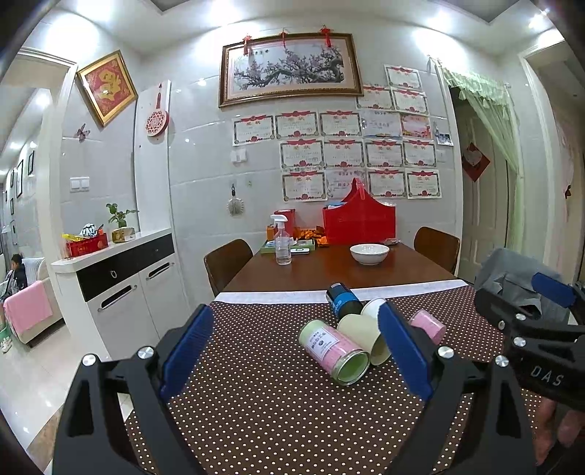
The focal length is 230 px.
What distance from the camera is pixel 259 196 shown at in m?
1.435

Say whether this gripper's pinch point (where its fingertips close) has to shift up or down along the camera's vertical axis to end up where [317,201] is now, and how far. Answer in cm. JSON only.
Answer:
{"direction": "up", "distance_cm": 31.0}

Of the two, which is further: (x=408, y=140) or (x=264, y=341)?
(x=408, y=140)

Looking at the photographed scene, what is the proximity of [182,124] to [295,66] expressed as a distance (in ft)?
3.021

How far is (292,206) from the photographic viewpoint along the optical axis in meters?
1.434

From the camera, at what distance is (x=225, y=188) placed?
4.717 feet

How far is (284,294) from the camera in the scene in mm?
693

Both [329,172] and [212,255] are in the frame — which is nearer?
[212,255]

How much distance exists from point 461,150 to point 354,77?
62.60 inches

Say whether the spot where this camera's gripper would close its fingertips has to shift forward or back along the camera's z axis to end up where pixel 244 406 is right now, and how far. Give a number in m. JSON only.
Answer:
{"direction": "forward", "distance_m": 0.152}

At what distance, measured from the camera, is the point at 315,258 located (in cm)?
105.0

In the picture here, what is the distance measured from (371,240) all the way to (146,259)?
1.379 m

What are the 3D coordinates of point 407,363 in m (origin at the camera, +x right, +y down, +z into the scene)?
(0.047, 0.049, 0.075)

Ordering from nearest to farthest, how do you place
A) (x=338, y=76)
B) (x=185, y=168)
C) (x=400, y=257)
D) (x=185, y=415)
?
(x=185, y=415)
(x=400, y=257)
(x=338, y=76)
(x=185, y=168)

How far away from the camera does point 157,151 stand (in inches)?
54.08

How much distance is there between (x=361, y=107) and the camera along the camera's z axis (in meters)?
1.246

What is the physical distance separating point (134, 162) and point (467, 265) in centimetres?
351.1

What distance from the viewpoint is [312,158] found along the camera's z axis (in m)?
1.356

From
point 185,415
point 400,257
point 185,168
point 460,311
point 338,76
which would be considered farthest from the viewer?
point 185,168

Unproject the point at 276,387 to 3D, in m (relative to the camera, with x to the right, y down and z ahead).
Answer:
(-0.029, 0.242, 0.326)

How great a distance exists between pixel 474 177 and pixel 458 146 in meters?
0.873

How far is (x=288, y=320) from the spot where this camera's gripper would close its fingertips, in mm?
439

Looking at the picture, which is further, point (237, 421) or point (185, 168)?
point (185, 168)

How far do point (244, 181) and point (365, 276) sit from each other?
1017mm

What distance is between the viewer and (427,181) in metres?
1.322

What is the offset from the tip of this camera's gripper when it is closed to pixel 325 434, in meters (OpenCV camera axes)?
(0.044, 0.226, 0.094)

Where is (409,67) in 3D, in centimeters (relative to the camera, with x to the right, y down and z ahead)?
(86.3, -132.4, 111.5)
